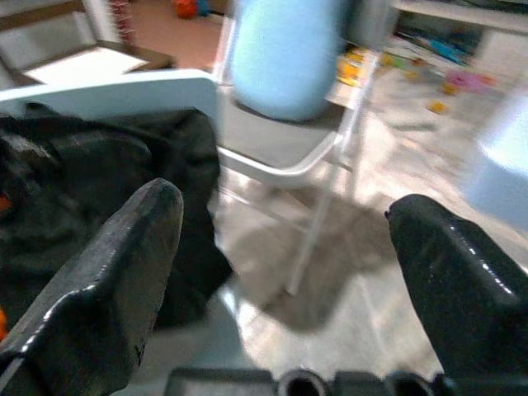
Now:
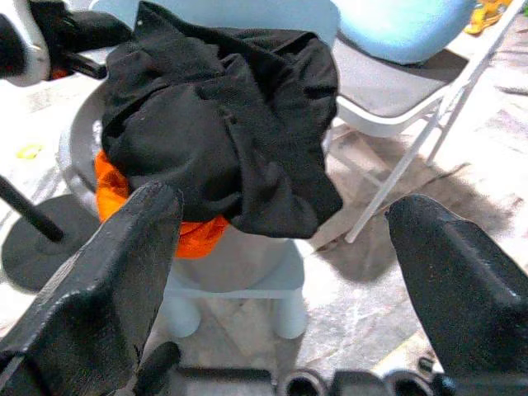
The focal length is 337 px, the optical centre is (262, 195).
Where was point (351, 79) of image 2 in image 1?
[253, 141]
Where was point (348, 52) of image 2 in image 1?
[247, 118]
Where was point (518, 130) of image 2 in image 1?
[417, 160]
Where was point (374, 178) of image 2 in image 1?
[299, 226]
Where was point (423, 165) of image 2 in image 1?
[345, 205]
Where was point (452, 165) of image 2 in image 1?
[371, 200]
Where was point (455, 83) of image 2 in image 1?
[344, 130]
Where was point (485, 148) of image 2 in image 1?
[394, 179]
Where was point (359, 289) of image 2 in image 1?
[309, 340]
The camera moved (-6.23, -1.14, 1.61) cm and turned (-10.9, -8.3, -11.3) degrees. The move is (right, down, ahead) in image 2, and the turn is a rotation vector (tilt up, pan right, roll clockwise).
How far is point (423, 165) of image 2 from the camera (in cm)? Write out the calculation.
Same point in image 1: (345, 205)
Lens distortion: small
Without the rotation = (345, 205) rotated by (10.9, 8.3, 11.3) degrees = (402, 162)
Parallax in x = 402 − 423 = -21 px
Pixels from centre = 402 − 262 = 140 px
Depth = (focal length × move right − pixels from centre × move ahead) ÷ parallax = (337 × (-6.23) − 140 × 1.61) ÷ (-21) = (-2099.51 − 225.4) ÷ (-21) = -2324.91 ÷ (-21) = 110.7 cm
